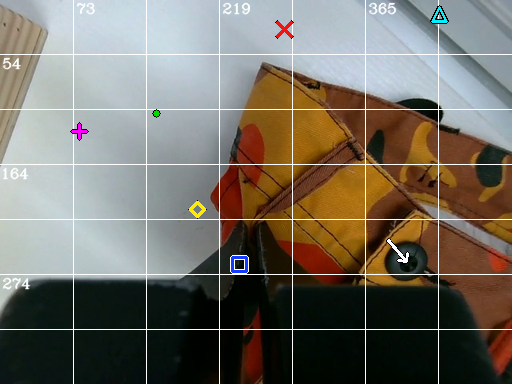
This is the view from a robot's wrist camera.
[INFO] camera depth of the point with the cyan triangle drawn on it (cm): 18.9
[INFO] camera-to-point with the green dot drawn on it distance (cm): 18.7
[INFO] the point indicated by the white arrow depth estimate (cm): 16.5
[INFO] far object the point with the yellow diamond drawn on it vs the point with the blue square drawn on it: point with the yellow diamond drawn on it
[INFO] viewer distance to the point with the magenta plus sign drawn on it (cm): 19.0
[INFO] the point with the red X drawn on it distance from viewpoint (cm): 17.8
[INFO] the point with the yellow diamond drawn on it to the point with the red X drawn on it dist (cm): 11.7
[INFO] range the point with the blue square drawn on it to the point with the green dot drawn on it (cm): 12.8
